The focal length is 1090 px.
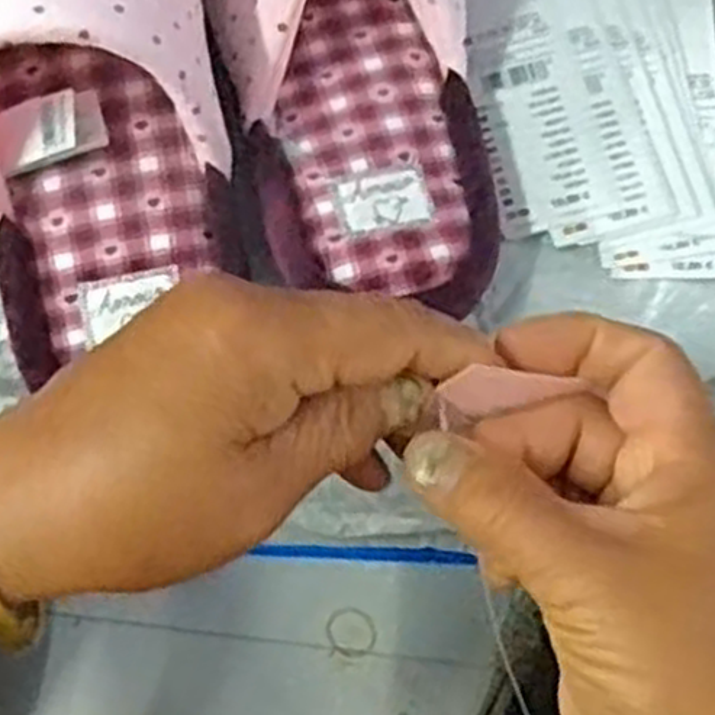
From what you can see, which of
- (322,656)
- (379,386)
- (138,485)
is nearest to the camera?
(138,485)

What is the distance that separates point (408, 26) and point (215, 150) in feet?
0.313

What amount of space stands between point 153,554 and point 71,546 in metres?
0.019

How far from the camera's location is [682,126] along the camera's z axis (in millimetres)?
412

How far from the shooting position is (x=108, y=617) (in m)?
0.870

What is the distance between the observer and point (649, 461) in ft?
0.954

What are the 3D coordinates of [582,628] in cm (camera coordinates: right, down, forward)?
(5.4, 6.5, 26.4)

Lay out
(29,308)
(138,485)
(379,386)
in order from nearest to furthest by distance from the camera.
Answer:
(138,485)
(379,386)
(29,308)

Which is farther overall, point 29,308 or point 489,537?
point 29,308

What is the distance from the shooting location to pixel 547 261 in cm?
40.1

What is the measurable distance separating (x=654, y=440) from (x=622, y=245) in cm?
12.6

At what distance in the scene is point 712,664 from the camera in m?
0.255

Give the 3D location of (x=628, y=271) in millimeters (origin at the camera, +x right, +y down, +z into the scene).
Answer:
(100, -32, 399)

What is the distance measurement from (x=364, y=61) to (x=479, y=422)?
0.158 metres

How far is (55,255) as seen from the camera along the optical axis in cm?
37.3

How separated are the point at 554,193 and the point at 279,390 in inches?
7.25

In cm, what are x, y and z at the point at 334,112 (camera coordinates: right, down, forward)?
(-0.8, -8.9, 39.2)

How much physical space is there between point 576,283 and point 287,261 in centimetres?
10.8

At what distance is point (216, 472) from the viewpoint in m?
0.258

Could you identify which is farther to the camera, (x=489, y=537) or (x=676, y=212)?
(x=676, y=212)

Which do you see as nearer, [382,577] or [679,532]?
[679,532]

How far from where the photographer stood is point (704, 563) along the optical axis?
0.875 feet

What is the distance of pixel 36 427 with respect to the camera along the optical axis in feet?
0.881
